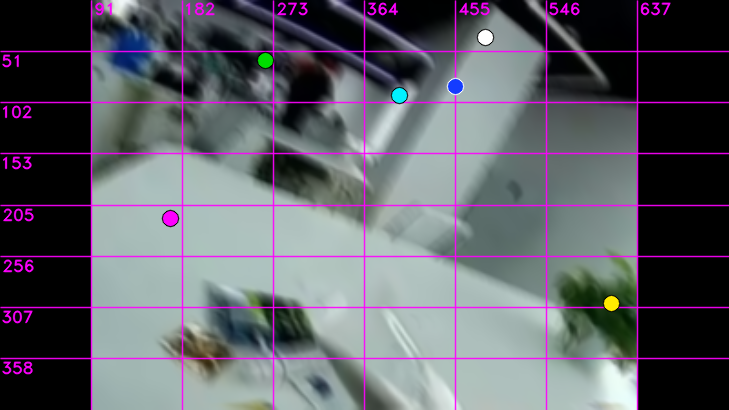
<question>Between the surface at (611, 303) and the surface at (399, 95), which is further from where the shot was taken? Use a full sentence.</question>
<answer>In terms of distance to the camera, between the surface at (399, 95) and the surface at (611, 303) the larger belongs to the surface at (399, 95).</answer>
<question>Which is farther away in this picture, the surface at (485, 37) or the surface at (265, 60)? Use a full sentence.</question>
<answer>Of the pair the surface at (485, 37) and the surface at (265, 60), the one farther out is the surface at (265, 60).</answer>
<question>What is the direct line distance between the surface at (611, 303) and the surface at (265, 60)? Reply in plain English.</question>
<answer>Straight-line distance, the surface at (611, 303) to the surface at (265, 60): 5.19 m.</answer>
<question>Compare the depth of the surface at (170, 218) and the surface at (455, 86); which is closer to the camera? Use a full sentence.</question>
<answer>Depth-wise, of the surface at (170, 218) and the surface at (455, 86), the nearer is the surface at (170, 218).</answer>
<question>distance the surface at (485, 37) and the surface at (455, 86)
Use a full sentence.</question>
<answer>The surface at (485, 37) and the surface at (455, 86) are 0.53 m apart.</answer>
